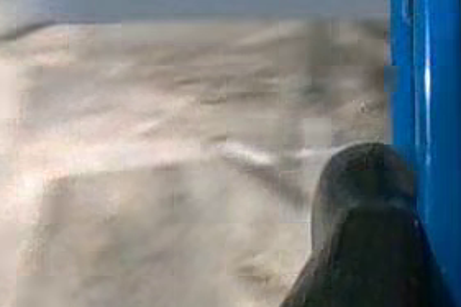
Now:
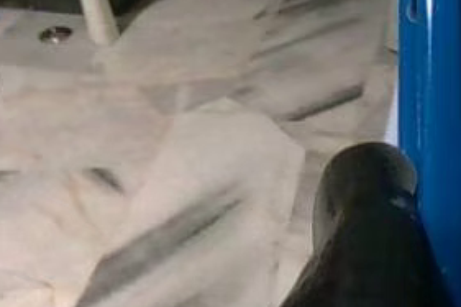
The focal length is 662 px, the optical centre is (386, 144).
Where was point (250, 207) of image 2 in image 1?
out of view
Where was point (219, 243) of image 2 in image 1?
out of view
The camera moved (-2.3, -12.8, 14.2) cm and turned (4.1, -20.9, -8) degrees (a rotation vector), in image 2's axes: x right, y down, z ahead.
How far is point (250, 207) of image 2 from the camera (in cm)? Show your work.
Match in image 1: out of view, so can't triangulate
Depth ≈ 122.9 cm
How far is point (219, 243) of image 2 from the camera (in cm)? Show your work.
Match in image 1: out of view, so can't triangulate
Depth ≈ 116.0 cm
